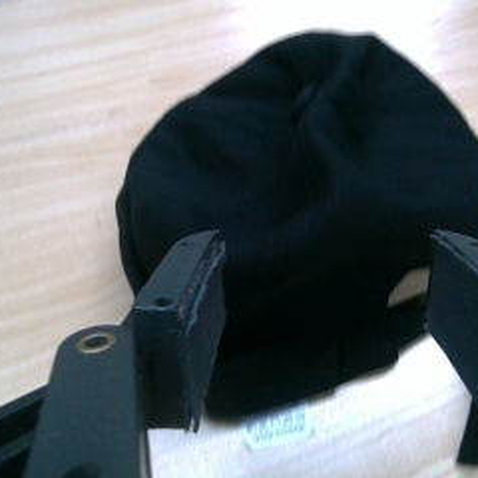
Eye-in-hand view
**Question:** how wide the white care label is, in metres?
**Answer:** 0.013

**Question:** please estimate depth for the white care label
Use metres.
**Answer:** 0.180

**Question:** Report the longest visible dimension of the white care label. Use metres.
**Answer:** 0.030

